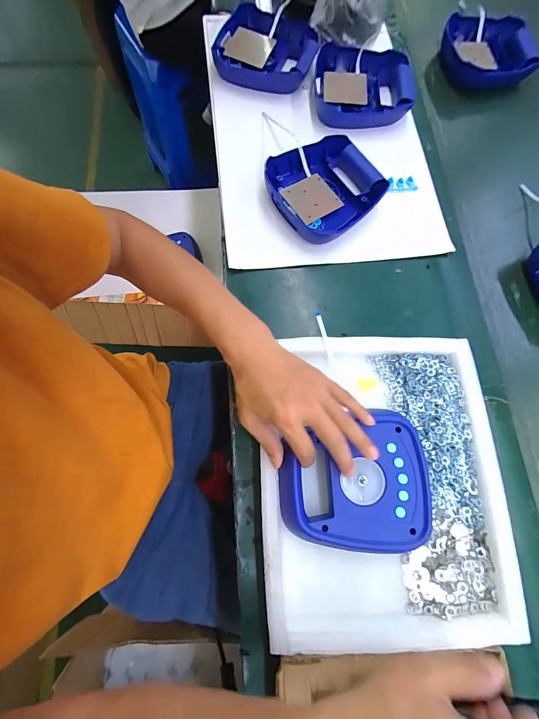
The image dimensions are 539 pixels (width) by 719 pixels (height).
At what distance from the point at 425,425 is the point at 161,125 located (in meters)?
1.329

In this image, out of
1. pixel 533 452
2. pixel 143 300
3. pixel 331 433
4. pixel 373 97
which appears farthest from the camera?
pixel 143 300

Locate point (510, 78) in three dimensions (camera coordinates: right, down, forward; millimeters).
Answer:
(470, -549, 582)

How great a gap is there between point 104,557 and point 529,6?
1.513m

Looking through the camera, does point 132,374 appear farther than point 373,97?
No

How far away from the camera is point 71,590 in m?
0.361

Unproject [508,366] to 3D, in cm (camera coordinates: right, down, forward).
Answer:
(36.9, 1.1, 45.9)

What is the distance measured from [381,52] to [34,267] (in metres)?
0.743

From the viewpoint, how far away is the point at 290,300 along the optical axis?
1.518ft

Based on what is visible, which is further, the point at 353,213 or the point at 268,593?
the point at 353,213

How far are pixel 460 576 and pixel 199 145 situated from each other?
1.698m

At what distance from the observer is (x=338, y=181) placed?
1.673ft

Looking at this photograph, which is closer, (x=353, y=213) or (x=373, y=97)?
(x=353, y=213)

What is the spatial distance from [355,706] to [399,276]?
1.651ft

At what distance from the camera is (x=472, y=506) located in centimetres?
37.3

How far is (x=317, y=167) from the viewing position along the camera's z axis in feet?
1.763

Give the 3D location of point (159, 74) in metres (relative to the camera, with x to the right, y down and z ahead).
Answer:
(-0.331, -0.856, 0.896)

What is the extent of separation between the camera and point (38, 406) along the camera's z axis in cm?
28.4

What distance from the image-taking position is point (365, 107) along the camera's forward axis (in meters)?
0.547

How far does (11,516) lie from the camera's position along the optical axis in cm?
26.9

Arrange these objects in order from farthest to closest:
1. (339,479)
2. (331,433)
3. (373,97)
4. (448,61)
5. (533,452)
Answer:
1. (448,61)
2. (373,97)
3. (533,452)
4. (339,479)
5. (331,433)

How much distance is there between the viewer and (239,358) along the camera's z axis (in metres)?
0.342

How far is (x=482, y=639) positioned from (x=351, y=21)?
3.128 ft
